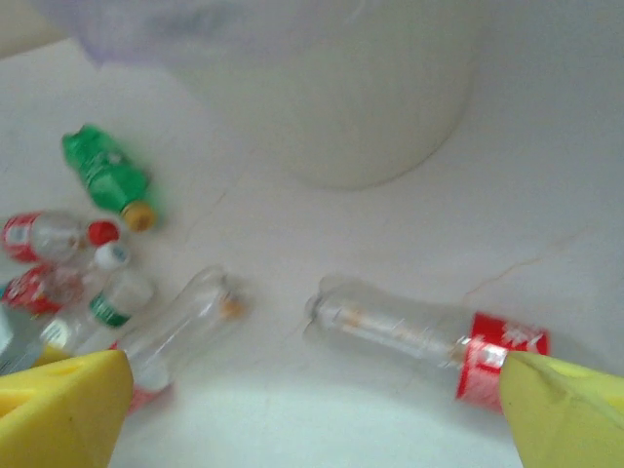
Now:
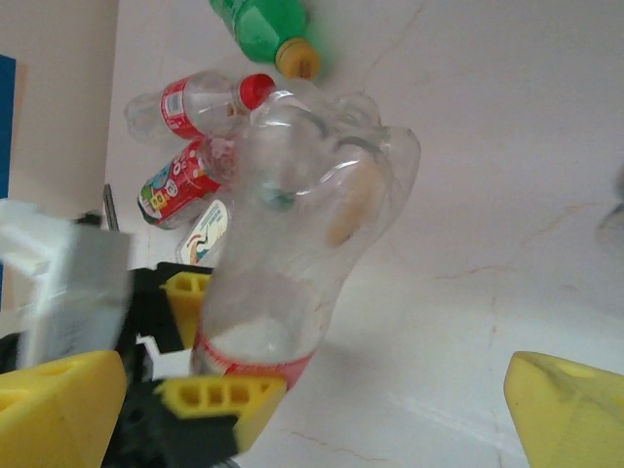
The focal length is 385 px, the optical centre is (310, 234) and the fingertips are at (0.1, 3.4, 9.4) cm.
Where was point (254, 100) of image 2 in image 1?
[99, 240]
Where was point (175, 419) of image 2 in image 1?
out of view
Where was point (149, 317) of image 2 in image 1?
out of view
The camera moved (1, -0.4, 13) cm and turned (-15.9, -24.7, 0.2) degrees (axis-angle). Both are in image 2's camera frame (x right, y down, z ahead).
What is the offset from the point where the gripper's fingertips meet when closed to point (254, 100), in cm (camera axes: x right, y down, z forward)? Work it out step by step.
In image 1: (99, 240)
Lens distortion: small
With the camera's turn undone = (99, 240) rotated by (15.9, 24.7, -0.2) degrees = (280, 136)
Parallax in y = 136 - 100 = 36 px
Pixels from centre = 136 - 234 = -98 px
Depth = (focal length * move down - pixels from centre * move ahead) / parallax = (385 * (-0.4) - (-98) * 13) / 36 = (-154 - (-1274)) / 36 = 1120 / 36 = 31.1 cm
Right of the camera = (x - centre x) * depth / focal length = (254 - 310) * 31.1 / 385 = -4.5 cm
Down from the camera = (y - centre y) * depth / focal length = (100 - 234) * 31.1 / 385 = -10.8 cm
From the fingertips = (right, down, depth) - fingertips = (-4.5, -10.8, 31.1) - (0.1, 3.4, 9.4) = (-4.6, -14.2, 21.7) cm
Would closing now pinch that exact spot? no
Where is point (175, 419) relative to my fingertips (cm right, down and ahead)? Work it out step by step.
In image 1: out of view, so can't triangulate
Depth: about 16.5 cm
Right of the camera: about -5.8 cm
Down from the camera: about 8.1 cm
From the fingertips = (right, down, depth) - fingertips = (-5.8, 8.1, 16.5) - (0.1, 3.4, 9.4) = (-5.9, 4.7, 7.1) cm
Would closing now pinch that exact spot? no
